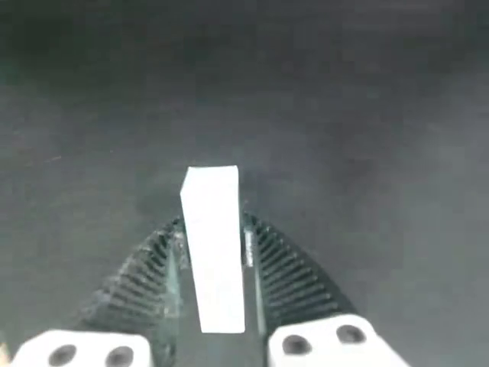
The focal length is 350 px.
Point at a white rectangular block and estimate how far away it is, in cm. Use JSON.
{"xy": [219, 238], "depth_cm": 12.2}
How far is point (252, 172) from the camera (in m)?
0.150
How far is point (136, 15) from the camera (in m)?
0.121
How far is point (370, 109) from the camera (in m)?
0.144
